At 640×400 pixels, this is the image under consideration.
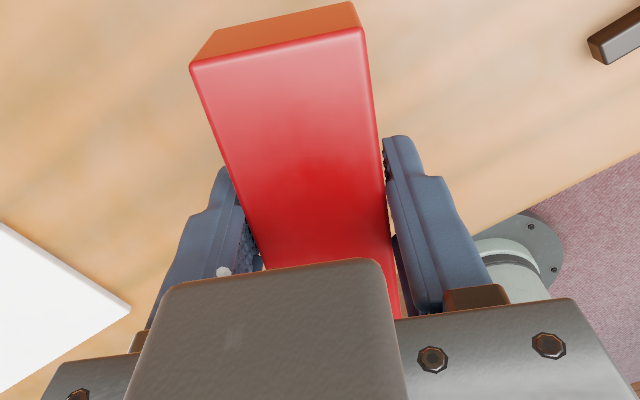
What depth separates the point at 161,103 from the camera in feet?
0.769

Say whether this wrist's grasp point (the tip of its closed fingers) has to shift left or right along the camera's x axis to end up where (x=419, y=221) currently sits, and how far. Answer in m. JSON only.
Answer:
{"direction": "right", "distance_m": 0.026}

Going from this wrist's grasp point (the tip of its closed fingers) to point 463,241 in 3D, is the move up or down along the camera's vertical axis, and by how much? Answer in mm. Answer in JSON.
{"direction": "down", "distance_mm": 17}

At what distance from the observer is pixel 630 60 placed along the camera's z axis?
0.733 feet

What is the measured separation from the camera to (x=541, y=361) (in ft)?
0.203

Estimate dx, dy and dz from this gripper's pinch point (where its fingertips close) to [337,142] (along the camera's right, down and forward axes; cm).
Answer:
(0.5, -0.9, -4.3)

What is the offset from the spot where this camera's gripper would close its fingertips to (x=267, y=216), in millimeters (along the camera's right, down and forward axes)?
(-16, 13, -28)

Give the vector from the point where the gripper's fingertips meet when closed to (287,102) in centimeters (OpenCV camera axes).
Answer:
(-0.8, -1.8, -5.0)

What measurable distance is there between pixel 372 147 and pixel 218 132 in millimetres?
43

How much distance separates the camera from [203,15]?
208 mm

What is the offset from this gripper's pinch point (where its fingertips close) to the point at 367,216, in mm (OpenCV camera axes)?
(15, 13, -28)

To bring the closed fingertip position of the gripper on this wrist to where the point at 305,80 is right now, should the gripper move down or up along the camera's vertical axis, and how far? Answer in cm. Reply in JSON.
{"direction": "up", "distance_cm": 2.3}

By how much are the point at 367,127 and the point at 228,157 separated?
0.040 metres

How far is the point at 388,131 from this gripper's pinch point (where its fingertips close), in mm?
103

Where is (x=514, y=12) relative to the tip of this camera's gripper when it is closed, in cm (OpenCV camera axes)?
(9.9, -8.7, 5.0)

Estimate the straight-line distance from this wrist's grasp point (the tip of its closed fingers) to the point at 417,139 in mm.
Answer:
113

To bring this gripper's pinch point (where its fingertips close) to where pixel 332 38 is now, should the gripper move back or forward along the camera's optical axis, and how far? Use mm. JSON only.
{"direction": "back", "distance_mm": 59}

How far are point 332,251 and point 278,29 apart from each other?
0.232 feet

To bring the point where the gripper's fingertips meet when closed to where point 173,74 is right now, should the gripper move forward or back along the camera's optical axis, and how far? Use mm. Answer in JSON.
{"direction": "forward", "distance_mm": 67}

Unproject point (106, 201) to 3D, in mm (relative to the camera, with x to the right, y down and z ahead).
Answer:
(-141, 1, 273)
